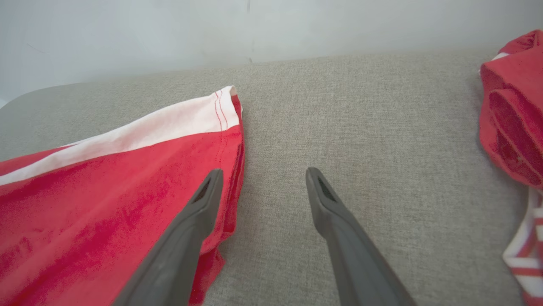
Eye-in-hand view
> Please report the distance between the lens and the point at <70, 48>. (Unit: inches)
It's roughly 17.9 in from the lens.
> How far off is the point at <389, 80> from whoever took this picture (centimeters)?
Around 17.6 cm.
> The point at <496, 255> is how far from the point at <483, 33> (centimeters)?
About 33.2 cm, straight-line.
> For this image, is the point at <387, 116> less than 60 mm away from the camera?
no
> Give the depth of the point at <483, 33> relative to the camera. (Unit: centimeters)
Its depth is about 26.5 cm.
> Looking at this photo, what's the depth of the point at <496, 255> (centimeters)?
It's 9.7 cm away.
